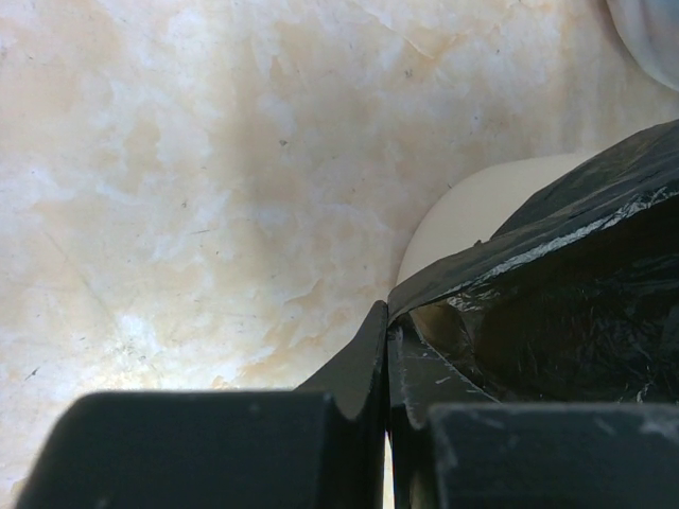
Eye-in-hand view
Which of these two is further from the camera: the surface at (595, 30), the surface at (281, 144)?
surface at (595, 30)

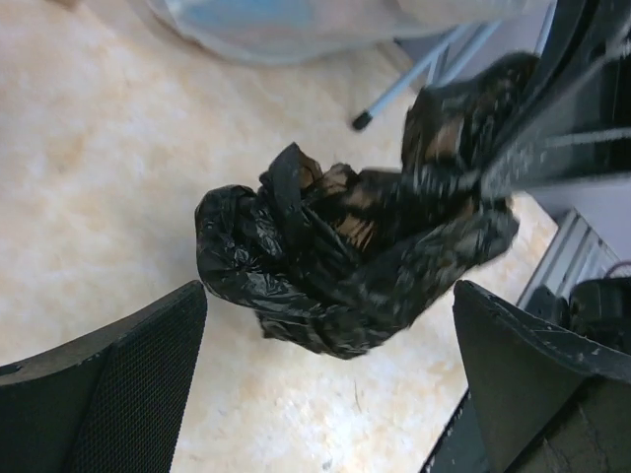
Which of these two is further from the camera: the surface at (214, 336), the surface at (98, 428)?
surface at (214, 336)

